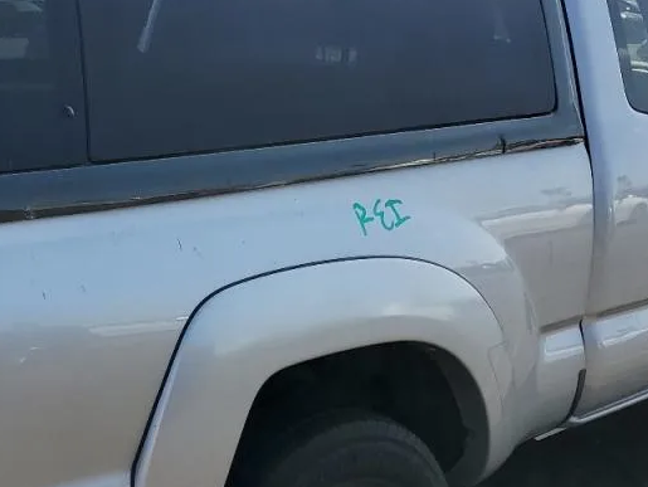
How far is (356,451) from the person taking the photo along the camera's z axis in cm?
289

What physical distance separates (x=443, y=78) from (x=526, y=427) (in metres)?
1.00

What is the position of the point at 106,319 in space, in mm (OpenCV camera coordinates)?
(-402, 139, 2312)

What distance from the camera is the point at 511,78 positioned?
3.41m

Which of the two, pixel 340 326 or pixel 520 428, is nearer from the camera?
pixel 340 326

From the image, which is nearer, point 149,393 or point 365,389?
point 149,393

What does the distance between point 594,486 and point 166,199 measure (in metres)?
2.92

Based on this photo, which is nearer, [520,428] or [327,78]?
[327,78]

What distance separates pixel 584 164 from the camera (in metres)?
3.56

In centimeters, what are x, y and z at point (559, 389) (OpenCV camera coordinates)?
(66, 41, 362)

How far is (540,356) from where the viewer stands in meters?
3.49

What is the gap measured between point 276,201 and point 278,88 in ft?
0.91

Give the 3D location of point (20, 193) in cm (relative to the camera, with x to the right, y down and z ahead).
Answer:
(-55, -9, 226)

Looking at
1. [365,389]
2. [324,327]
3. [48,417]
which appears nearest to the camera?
[48,417]

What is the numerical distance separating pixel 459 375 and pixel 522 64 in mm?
857

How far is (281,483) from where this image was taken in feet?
8.98

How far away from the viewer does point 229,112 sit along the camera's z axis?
2700 millimetres

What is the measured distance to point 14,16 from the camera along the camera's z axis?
7.75 ft

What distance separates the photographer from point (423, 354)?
3.17 meters

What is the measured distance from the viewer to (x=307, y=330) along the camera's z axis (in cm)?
267

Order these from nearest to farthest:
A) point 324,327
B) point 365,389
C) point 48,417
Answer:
point 48,417
point 324,327
point 365,389

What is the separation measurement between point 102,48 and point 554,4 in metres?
1.54

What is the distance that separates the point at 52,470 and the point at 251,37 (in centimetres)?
106
